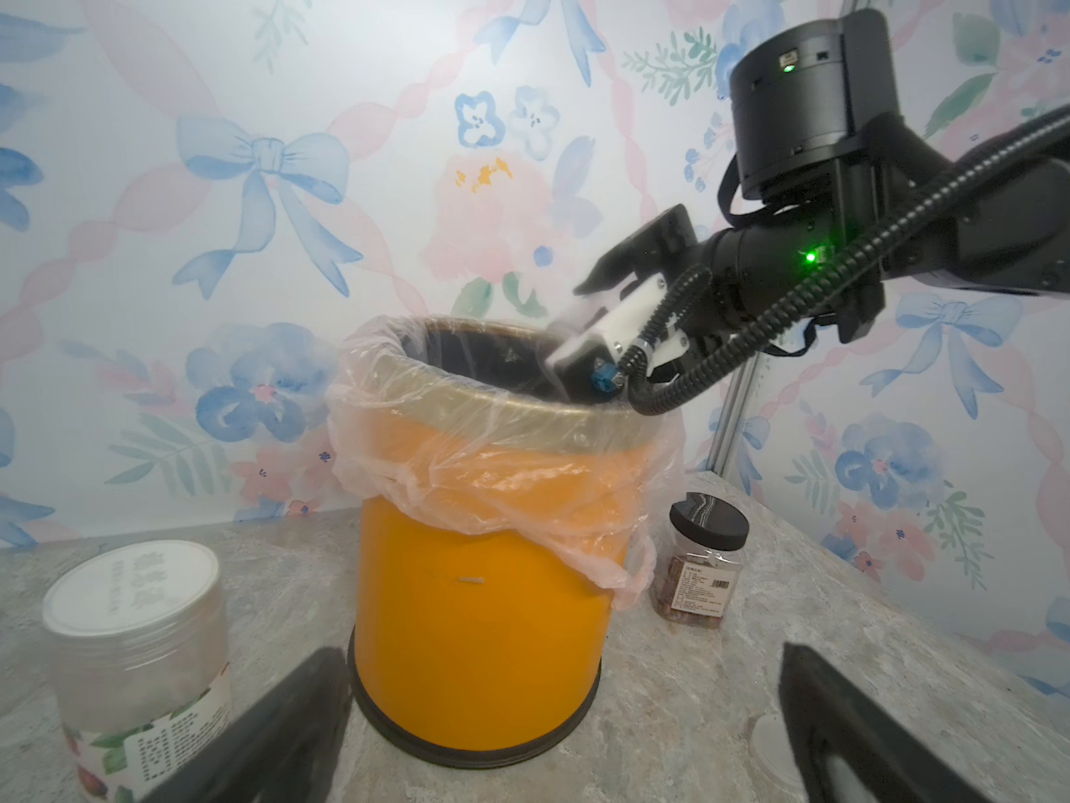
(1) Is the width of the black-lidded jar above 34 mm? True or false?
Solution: True.
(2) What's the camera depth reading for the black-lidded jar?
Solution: Approximately 472 mm.
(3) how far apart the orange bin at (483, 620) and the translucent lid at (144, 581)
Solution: Approximately 176 mm.
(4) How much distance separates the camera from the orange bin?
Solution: Approximately 291 mm.
